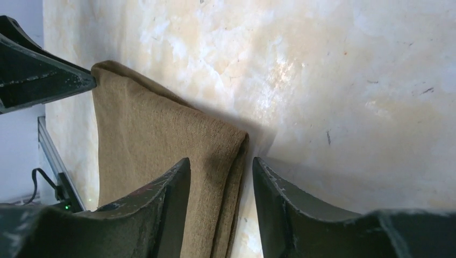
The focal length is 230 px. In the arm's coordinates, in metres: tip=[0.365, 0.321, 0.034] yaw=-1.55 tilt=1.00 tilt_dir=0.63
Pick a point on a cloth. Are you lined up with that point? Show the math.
Cloth: at (156, 131)
Where the gripper would land if lowered vertically: (227, 161)
Gap right in the picture ≈ -0.085 m
Gap up in the picture ≈ 0.013 m
Picture right, in the arm's axes = (cos(yaw), sin(yaw)) = (cos(-1.55), sin(-1.55)) = (0.021, -1.000)
Picture up, in the arm's axes = (-sin(yaw), cos(yaw)) = (1.000, 0.021)
Move = gap right · picture right + gap up · picture up = -0.085 · (0.021, -1.000) + 0.013 · (1.000, 0.021) = (0.011, 0.085) m
Target = tip + move = (0.365, 0.321) + (0.011, 0.085) = (0.376, 0.406) m
Length of the move = √(0.011² + 0.085²) = 0.086 m
Lined up (within 0.02 m)? 0.086 ≥ 0.02, so no
